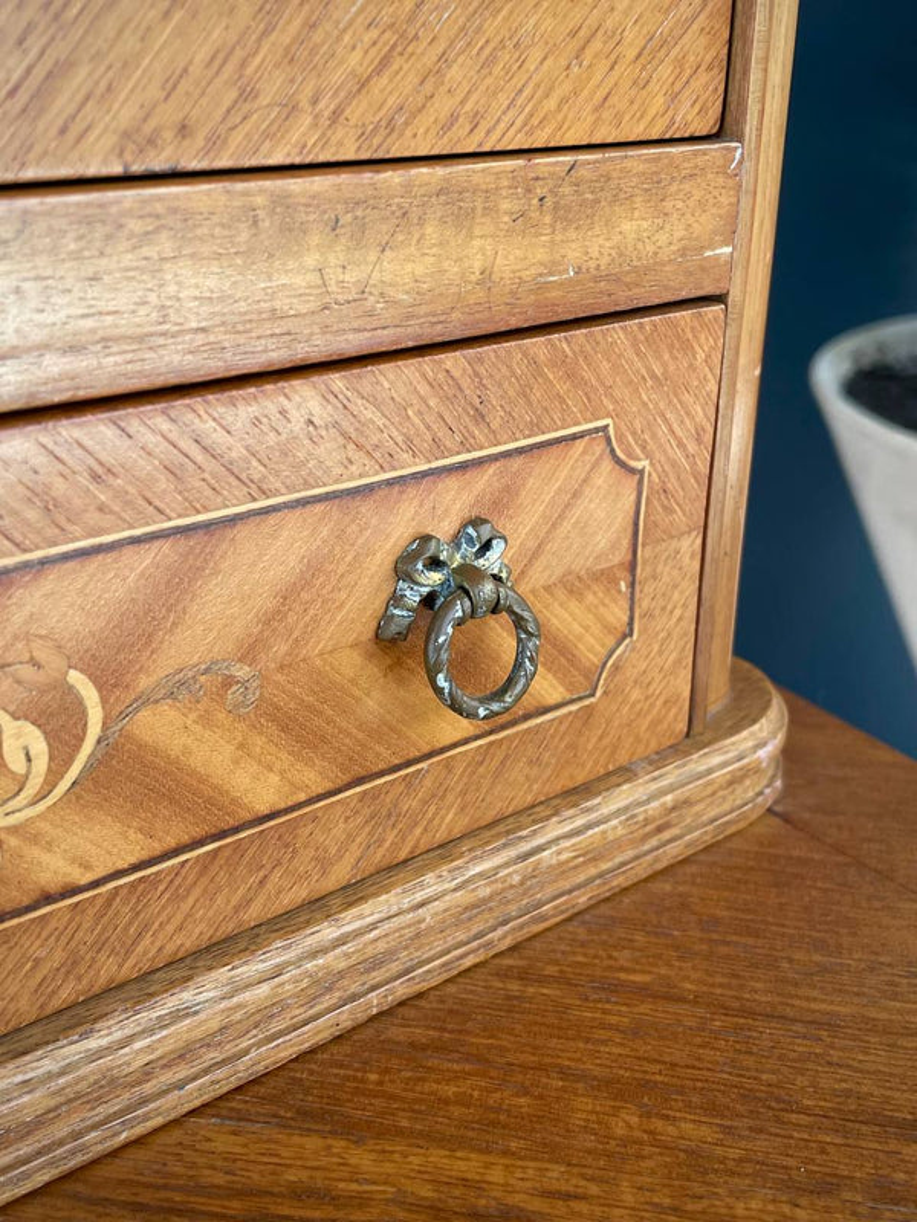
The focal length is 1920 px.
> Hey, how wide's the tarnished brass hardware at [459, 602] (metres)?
about 0.032 m
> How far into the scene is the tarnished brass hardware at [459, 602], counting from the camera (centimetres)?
about 41.7 cm
